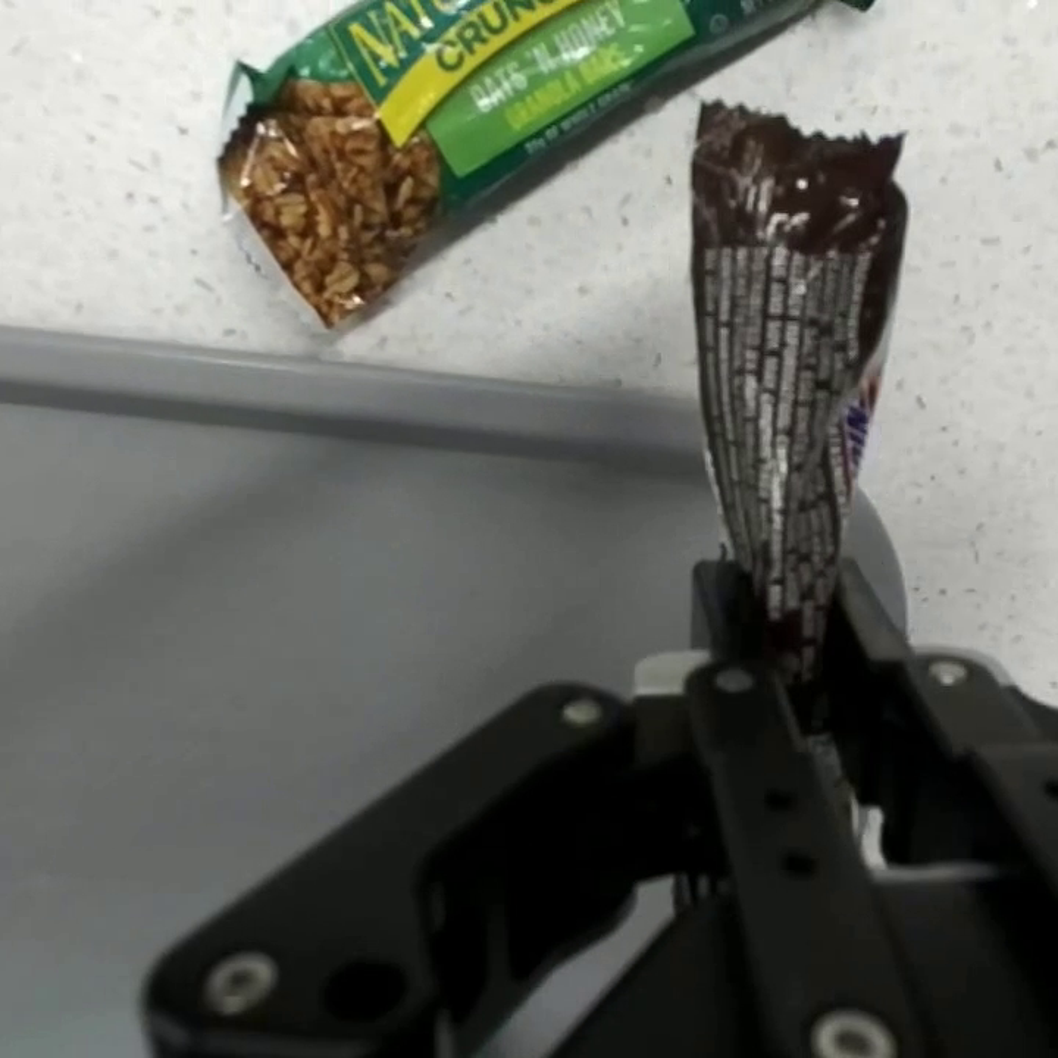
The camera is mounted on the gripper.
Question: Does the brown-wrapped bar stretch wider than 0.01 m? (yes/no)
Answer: yes

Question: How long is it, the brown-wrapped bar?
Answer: about 0.073 m

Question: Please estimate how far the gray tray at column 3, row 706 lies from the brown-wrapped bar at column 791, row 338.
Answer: about 0.230 m

